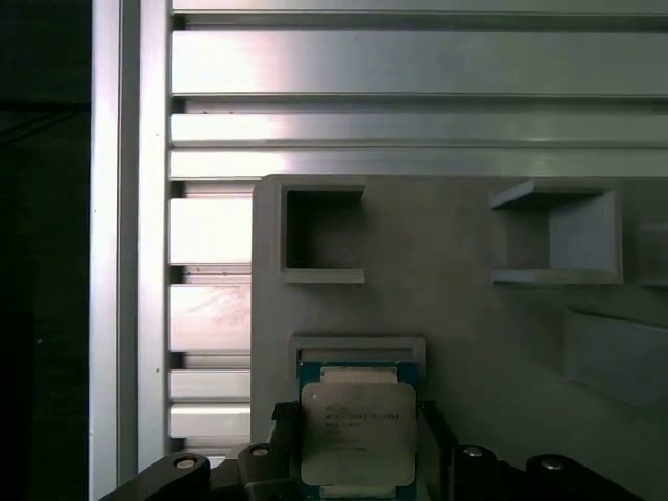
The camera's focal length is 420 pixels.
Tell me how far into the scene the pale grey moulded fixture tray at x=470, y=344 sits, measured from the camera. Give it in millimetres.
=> about 186 millimetres
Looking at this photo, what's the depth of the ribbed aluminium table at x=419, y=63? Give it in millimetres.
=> about 195 millimetres
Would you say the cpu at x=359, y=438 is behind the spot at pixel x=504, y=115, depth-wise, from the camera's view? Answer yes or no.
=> no
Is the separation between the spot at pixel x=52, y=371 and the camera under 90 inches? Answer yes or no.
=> yes
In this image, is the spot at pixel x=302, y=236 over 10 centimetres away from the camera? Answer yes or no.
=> yes
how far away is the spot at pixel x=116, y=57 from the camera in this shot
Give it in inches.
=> about 7.6 inches
